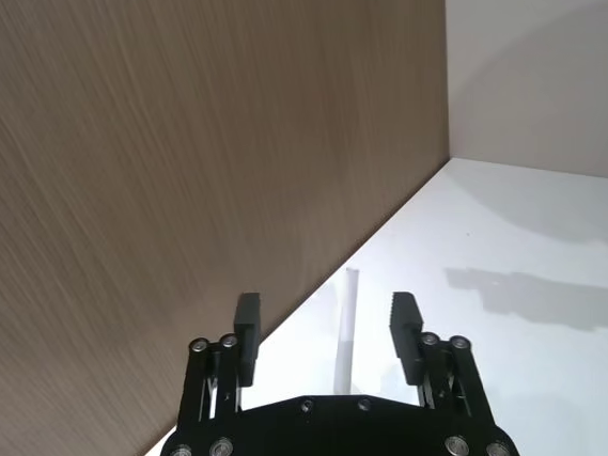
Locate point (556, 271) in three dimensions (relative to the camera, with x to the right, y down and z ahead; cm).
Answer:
(27.7, 4.8, 45.5)

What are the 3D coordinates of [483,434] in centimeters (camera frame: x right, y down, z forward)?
(5.3, 6.0, 12.2)

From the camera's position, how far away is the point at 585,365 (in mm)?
356

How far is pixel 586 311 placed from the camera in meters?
0.40

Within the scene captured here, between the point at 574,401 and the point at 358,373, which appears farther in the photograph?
the point at 358,373

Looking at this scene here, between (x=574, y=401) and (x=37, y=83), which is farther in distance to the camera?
(x=574, y=401)

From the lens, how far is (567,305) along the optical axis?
0.41m

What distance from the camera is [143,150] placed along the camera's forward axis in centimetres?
30.6

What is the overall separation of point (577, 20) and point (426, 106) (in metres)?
0.20

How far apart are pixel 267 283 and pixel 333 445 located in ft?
1.06

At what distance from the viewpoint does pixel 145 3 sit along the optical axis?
28.0 centimetres

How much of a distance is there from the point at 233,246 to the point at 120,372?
0.14 meters

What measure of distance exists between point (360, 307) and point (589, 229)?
30.0cm

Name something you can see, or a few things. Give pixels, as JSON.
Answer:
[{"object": "straw", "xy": [345, 328]}]

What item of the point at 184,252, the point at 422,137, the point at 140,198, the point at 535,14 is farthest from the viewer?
the point at 422,137

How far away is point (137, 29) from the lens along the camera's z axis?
281mm

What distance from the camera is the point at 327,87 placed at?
0.44m

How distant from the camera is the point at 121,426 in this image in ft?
1.15
